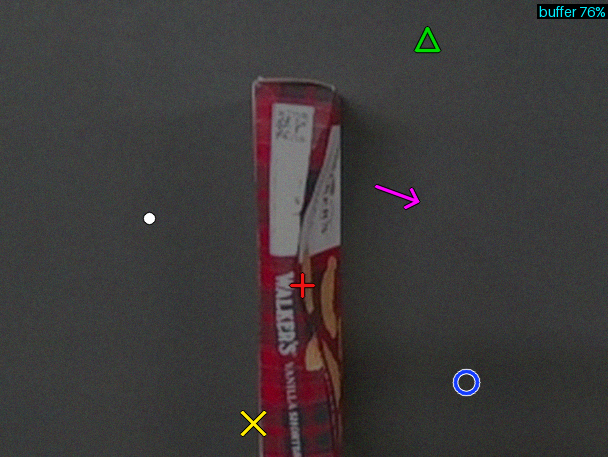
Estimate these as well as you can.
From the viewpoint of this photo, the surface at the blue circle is 524 millimeters away.
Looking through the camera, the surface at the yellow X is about 535 millimeters away.
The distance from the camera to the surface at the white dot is 527 millimeters.
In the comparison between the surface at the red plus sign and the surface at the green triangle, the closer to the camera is the surface at the red plus sign.
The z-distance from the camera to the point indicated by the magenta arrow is 516 millimeters.
